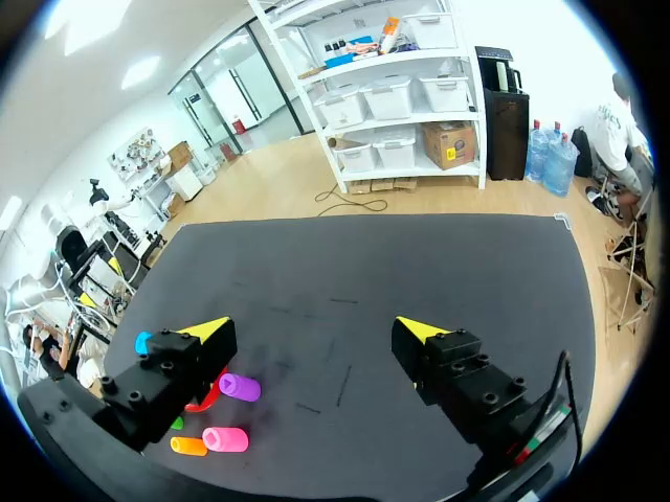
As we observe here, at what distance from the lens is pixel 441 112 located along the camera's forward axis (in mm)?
1004

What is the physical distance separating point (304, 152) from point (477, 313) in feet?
9.56

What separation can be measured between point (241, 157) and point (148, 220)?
2.28 m

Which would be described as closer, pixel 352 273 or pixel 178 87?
pixel 352 273

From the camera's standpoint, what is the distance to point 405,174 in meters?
1.42

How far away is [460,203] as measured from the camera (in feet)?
4.08

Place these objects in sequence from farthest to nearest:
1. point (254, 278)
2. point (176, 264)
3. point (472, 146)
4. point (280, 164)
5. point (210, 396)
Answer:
point (280, 164)
point (472, 146)
point (176, 264)
point (254, 278)
point (210, 396)

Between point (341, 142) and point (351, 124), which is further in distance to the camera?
point (341, 142)

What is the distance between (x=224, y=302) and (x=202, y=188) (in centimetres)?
416.0

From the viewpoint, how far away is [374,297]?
0.988 ft

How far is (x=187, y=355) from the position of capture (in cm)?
6.0

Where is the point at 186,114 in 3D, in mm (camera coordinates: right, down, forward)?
(-3015, -2906, 3634)

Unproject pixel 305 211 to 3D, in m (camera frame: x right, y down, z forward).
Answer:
(-0.137, -0.268, 1.815)

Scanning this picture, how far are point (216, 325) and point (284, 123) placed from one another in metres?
4.12

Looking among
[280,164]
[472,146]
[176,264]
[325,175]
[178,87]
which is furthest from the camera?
[178,87]

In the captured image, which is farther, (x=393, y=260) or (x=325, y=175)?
(x=325, y=175)

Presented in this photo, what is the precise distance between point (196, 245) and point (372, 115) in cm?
126.0

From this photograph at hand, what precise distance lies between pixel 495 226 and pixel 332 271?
29.4 centimetres

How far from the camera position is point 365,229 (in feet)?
1.30

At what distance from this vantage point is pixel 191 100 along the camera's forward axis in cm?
340.5

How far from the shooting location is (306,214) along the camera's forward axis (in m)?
1.78

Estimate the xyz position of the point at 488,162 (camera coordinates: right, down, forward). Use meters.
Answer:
(1.231, -0.605, 1.211)

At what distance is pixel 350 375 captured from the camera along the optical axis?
0.24m
